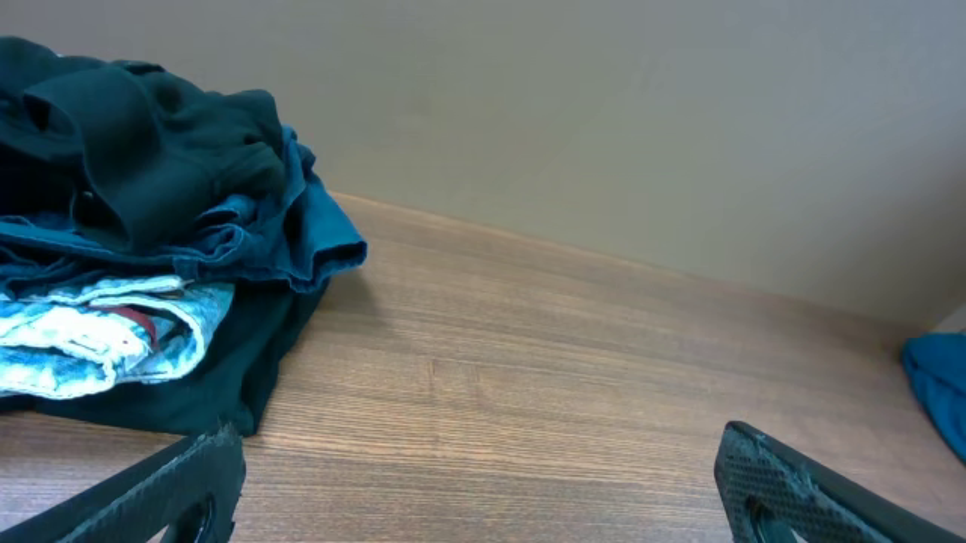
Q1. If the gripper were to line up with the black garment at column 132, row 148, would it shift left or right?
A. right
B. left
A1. B.

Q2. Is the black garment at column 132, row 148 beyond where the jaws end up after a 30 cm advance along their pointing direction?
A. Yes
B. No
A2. B.

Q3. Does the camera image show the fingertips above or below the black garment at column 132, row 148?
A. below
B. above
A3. A.

